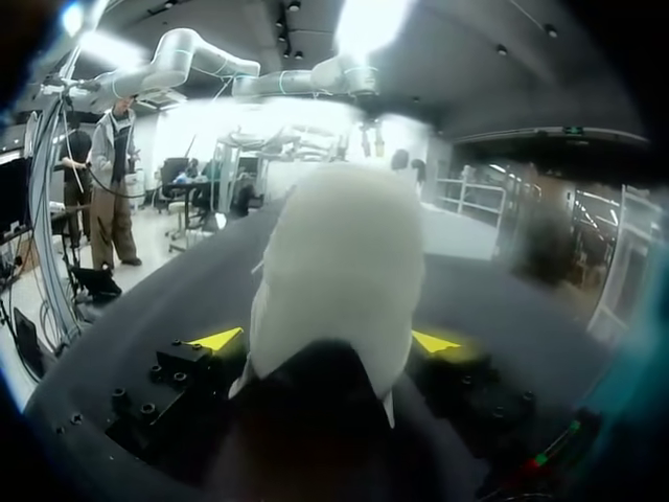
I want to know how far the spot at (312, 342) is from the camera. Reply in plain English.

Its depth is about 68 millimeters.

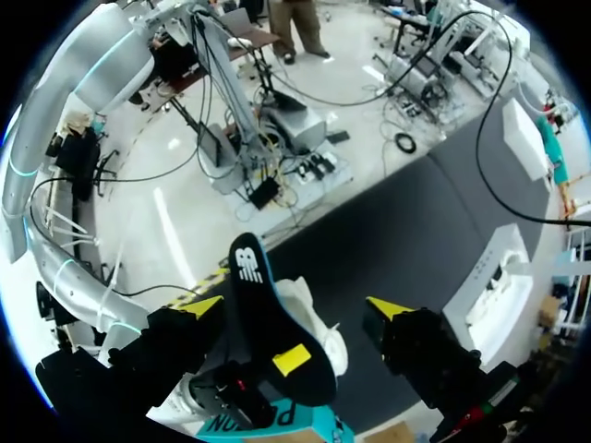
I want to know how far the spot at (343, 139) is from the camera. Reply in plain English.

Its depth is about 1297 millimeters.

